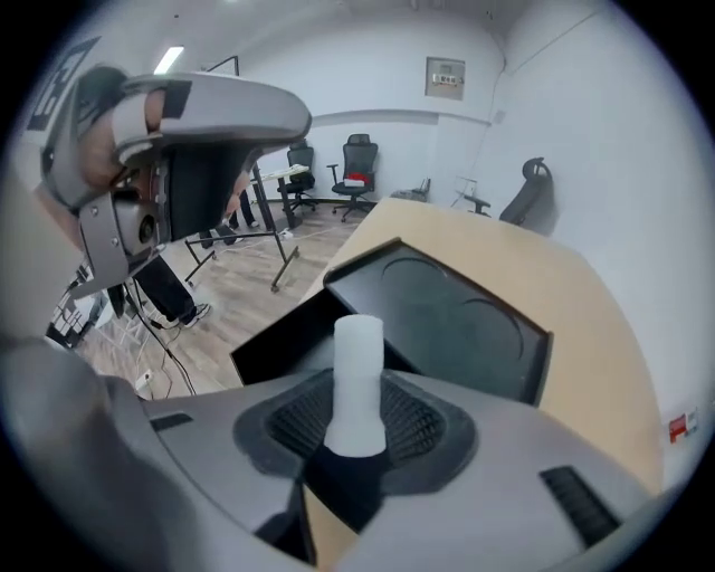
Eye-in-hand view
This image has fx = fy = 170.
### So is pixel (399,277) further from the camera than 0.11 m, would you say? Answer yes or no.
yes

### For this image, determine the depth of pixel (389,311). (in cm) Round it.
18 cm

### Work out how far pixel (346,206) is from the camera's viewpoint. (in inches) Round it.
108 in

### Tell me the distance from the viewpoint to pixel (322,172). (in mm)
2693 mm

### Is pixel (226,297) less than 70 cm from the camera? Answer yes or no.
no

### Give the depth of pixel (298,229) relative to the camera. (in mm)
2365 mm

